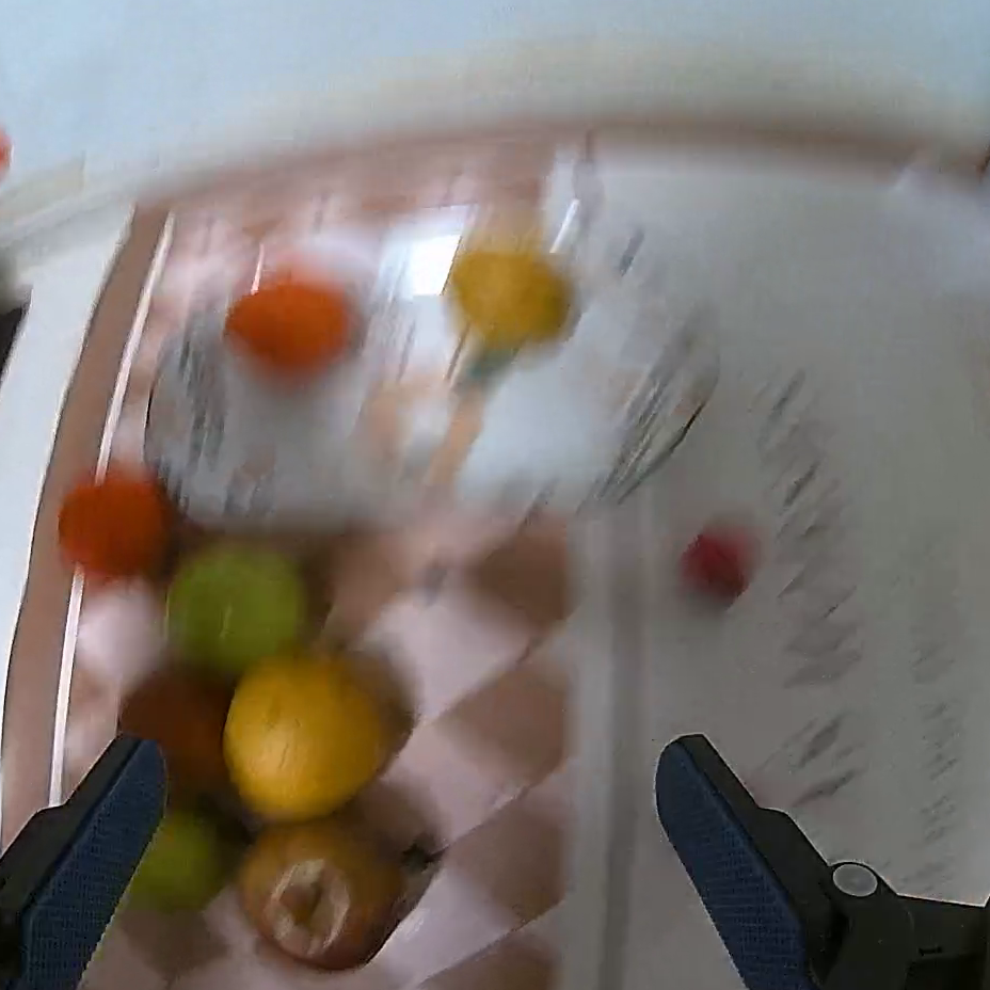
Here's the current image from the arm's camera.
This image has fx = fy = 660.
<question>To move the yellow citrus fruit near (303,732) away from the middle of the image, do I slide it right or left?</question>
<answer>left</answer>
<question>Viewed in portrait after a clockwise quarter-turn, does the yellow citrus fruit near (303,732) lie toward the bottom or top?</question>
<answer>top</answer>
